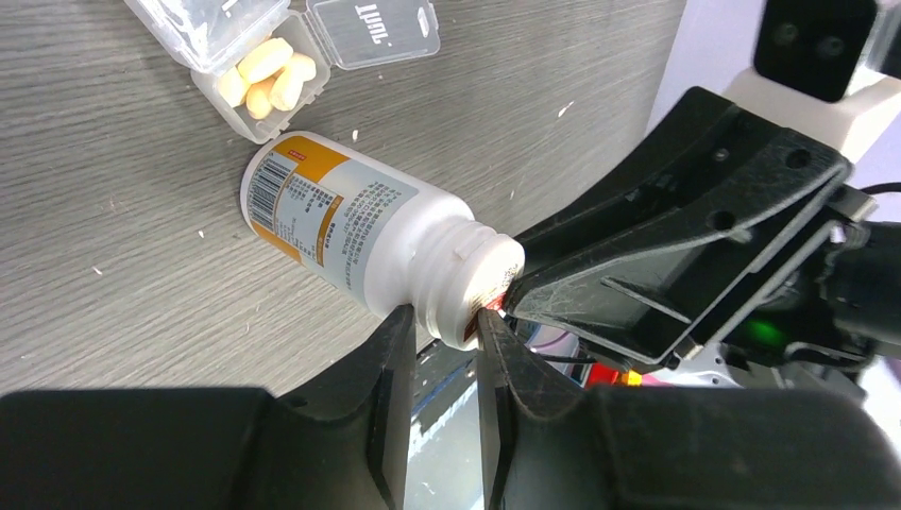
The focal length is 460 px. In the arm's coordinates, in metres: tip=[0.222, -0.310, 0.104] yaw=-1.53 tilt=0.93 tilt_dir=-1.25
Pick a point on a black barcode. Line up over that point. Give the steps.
Black barcode: pixel (273, 174)
Going straight down, the gripper lands at: (268, 217)
Gap right in the image ~ -0.004 m
Gap up in the image ~ 0.028 m
Image right, in the arm's axes = (cos(yaw), sin(yaw)) = (cos(-1.53), sin(-1.53)) = (0.041, -0.999)
Image up, in the arm's axes = (-sin(yaw), cos(yaw)) = (0.999, 0.041)
Move = gap right * image right + gap up * image up = -0.004 * (0.041, -0.999) + 0.028 * (0.999, 0.041) = (0.028, 0.005) m
Goal = tip + move = (0.222, -0.310) + (0.028, 0.005) = (0.250, -0.305) m
Length of the move = sqrt(0.028**2 + 0.005**2) = 0.028 m
Lined up to begin with (within 0.02 m)? 0.028 >= 0.02, so no
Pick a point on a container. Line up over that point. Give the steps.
Container: pixel (352, 34)
Going straight down, the gripper lands at: (268, 217)
Gap right in the image ~ 0.027 m
Gap up in the image ~ 0.072 m
Image right, in the arm's axes = (cos(yaw), sin(yaw)) = (cos(-1.53), sin(-1.53)) = (0.041, -0.999)
Image up, in the arm's axes = (-sin(yaw), cos(yaw)) = (0.999, 0.041)
Move = gap right * image right + gap up * image up = 0.027 * (0.041, -0.999) + 0.072 * (0.999, 0.041) = (0.073, -0.024) m
Goal = tip + move = (0.222, -0.310) + (0.073, -0.024) = (0.295, -0.334) m
Length of the move = sqrt(0.073**2 + (-0.024)**2) = 0.077 m
Lined up to begin with (within 0.02 m)? 0.077 >= 0.02, so no
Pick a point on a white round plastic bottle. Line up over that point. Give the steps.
White round plastic bottle: pixel (373, 228)
Going straight down, the gripper lands at: (268, 217)
Gap right in the image ~ -0.004 m
Gap up in the image ~ 0.025 m (as if seen from straight overhead; perspective puts the point's pixel below the landing spot)
Image right, in the arm's axes = (cos(yaw), sin(yaw)) = (cos(-1.53), sin(-1.53)) = (0.041, -0.999)
Image up, in the arm's axes = (-sin(yaw), cos(yaw)) = (0.999, 0.041)
Move = gap right * image right + gap up * image up = -0.004 * (0.041, -0.999) + 0.025 * (0.999, 0.041) = (0.025, 0.005) m
Goal = tip + move = (0.222, -0.310) + (0.025, 0.005) = (0.247, -0.305) m
Length of the move = sqrt(0.025**2 + 0.005**2) = 0.025 m
Lined up to begin with (within 0.02 m)? 0.025 >= 0.02, so no
